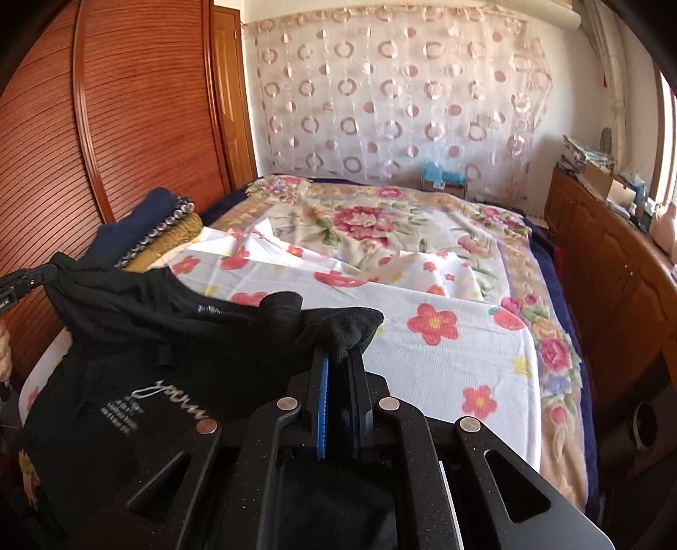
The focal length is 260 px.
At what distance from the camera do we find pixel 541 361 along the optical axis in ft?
1.544

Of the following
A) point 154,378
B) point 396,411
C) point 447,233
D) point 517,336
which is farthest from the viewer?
point 447,233

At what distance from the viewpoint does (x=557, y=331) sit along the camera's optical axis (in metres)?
0.531

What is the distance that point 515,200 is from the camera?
1514 mm

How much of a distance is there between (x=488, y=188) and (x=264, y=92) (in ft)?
6.207

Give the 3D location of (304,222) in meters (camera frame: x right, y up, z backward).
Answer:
(-0.125, 0.265, -1.016)

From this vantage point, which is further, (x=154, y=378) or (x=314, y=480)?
(x=154, y=378)

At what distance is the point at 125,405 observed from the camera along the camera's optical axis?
0.137 meters

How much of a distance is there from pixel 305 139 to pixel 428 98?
3.274 ft

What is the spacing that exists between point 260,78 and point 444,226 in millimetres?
1906

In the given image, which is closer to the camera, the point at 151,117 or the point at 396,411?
the point at 396,411

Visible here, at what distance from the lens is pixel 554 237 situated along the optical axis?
1.302 meters

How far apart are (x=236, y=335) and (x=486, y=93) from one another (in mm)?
1942

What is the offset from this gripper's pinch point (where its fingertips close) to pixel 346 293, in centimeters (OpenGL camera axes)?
(1.1, 3.2, -17.7)

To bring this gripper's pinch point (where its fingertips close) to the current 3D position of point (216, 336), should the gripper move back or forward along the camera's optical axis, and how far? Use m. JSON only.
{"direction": "forward", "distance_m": 0.044}

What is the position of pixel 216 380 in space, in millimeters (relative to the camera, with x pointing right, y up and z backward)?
(-79, -60, -154)

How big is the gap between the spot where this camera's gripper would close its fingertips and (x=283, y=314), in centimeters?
6.1

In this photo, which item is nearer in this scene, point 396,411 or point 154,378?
point 396,411

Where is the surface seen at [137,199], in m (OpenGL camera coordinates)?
(-0.780, 0.353, -0.766)

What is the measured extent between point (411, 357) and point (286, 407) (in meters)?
0.184

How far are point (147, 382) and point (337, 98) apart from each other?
201.4cm

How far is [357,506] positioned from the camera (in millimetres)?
98

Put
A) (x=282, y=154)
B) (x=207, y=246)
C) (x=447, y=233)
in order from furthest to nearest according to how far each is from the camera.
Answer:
(x=282, y=154) → (x=447, y=233) → (x=207, y=246)

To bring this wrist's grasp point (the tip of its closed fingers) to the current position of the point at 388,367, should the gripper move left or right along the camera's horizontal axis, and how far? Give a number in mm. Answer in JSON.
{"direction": "right", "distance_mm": 45}

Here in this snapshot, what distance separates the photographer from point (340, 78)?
4.680 ft

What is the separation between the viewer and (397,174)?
1785 millimetres

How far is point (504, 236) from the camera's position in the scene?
891 millimetres
